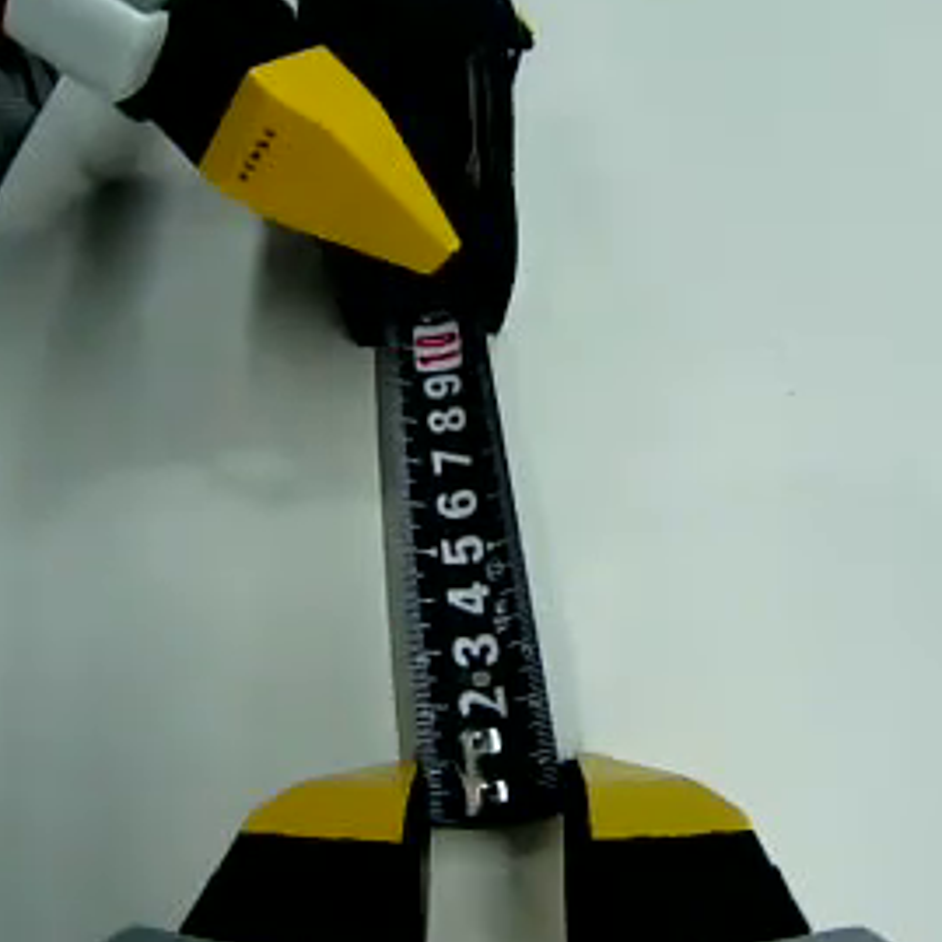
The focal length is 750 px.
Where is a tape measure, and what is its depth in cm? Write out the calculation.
Pixel: (463, 625)
Endpoints: (392, 582), (523, 560)
Span in pixels = sqrt((523 - 392)^2 + (582 - 560)^2) = 133 px
True span: about 2.4 cm
Distance = focal length * true span / span in pixels = 750 * 2.4 / 133 = 13.5 cm
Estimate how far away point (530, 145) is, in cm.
21.8
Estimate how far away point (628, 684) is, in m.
0.132
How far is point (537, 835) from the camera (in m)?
0.116
